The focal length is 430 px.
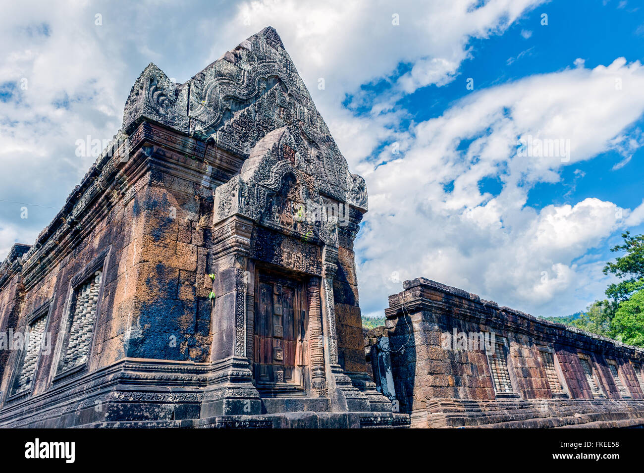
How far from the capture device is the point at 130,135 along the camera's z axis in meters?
6.20

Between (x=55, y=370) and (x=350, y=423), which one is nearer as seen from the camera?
(x=350, y=423)

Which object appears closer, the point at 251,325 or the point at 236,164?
the point at 251,325

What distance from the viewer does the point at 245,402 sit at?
4.86 metres

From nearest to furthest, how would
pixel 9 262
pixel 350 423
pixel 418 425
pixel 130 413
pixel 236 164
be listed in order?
pixel 130 413 → pixel 350 423 → pixel 236 164 → pixel 418 425 → pixel 9 262

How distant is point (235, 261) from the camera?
18.8ft

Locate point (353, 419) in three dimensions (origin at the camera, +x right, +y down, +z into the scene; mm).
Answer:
(416, 2424, 5648)

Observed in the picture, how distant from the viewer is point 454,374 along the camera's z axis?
9.17 m

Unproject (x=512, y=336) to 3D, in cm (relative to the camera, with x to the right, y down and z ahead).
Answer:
(525, 274, 1175)

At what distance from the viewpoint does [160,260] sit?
18.3 feet

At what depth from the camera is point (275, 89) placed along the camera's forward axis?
26.3 feet

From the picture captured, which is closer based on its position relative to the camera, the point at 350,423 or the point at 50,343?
the point at 350,423

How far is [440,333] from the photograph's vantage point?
30.8 ft

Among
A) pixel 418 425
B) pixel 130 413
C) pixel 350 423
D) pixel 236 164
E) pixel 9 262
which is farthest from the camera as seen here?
pixel 9 262

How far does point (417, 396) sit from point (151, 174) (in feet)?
21.6

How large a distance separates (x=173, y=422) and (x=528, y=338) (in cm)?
1096

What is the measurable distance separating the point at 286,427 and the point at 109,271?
11.1ft

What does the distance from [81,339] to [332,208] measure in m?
4.87

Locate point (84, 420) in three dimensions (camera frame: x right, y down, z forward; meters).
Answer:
(-2.57, 2.00, 4.63)

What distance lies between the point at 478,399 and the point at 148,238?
7.80 metres

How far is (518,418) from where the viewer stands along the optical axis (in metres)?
9.84

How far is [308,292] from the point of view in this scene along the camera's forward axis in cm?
670

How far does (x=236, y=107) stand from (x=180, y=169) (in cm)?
174
